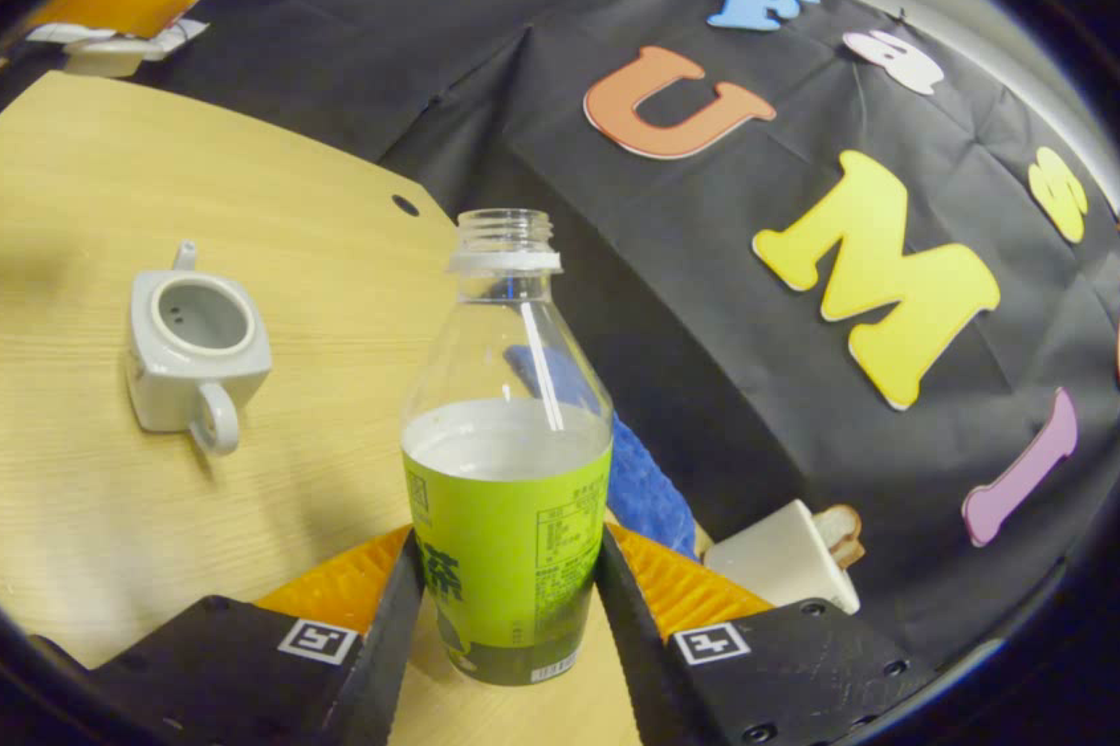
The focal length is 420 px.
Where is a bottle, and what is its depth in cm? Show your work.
Location: (509, 408)
Edge pixels: (403, 447), (610, 447)
Apparent span = 610 − 403 = 207 px
True span ≈ 5.3 cm
Depth = focal length × true span / apparent span = 420 × 5.3 / 207 = 10.8 cm
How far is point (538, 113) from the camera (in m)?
0.765
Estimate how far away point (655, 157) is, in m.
0.641
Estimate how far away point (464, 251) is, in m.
0.113
